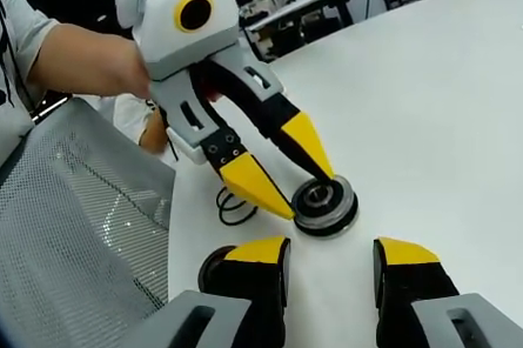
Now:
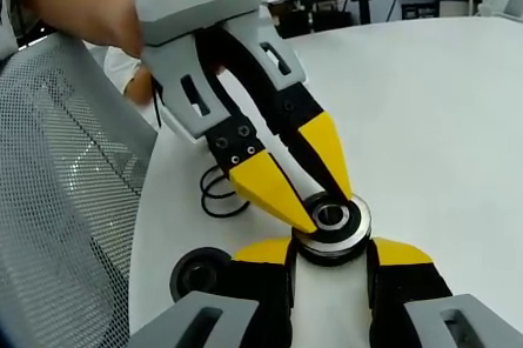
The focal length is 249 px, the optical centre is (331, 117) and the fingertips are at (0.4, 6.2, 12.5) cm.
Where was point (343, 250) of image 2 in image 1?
[330, 220]
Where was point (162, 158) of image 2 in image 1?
[183, 188]
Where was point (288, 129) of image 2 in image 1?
[275, 131]
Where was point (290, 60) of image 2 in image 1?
[269, 76]
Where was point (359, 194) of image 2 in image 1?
[342, 175]
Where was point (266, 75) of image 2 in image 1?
[252, 92]
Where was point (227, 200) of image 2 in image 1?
[239, 209]
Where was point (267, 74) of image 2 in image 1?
[253, 91]
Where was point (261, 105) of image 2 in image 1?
[252, 117]
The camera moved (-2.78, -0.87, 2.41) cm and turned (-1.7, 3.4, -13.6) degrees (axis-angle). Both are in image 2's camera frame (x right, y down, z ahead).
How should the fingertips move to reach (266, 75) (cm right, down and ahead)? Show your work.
Same point in image 1: (252, 92)
Lens distortion: too large to triangulate
Estimated depth ≈ 13.1 cm
Right of the camera = (x - centre x) · depth / focal length = (266 - 331) · 13.1 / 249 = -3.4 cm
Down from the camera = (y - centre y) · depth / focal length = (75 - 117) · 13.1 / 249 = -2.2 cm
Offset = (right, down, depth) - fingertips = (-3.4, -2.2, 13.1) - (0.4, 6.2, 12.5) = (-3.8, -8.4, 0.6) cm
Between the fingers? no
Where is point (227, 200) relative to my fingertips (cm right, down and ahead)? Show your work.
Same point in image 1: (239, 209)
Lens distortion: too large to triangulate
Estimated depth ≈ 15.8 cm
Right of the camera ≈ -7.3 cm
Down from the camera ≈ 5.9 cm
Offset = (right, down, depth) - fingertips = (-7.3, 5.9, 15.8) - (0.4, 6.2, 12.5) = (-7.7, -0.3, 3.3) cm
Between the fingers? no
